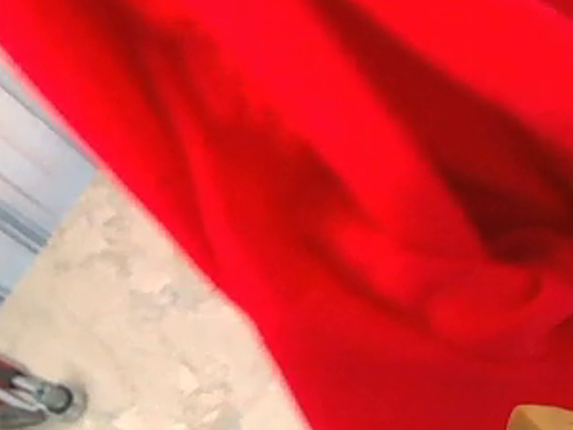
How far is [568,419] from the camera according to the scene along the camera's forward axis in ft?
0.30

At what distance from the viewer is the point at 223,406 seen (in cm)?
52.2

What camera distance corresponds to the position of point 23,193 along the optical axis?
2.537ft

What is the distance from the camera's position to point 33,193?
30.79 inches

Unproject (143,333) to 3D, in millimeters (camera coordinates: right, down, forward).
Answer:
(-114, 94, 597)

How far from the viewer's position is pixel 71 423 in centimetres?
58.8

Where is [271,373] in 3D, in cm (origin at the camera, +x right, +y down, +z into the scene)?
(-1.1, 10.7, 51.7)

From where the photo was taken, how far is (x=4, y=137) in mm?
743

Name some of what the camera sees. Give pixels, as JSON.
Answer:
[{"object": "hanging t-shirt", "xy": [351, 137]}]

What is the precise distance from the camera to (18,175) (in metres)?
0.76

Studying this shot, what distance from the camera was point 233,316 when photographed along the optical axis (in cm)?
56.0
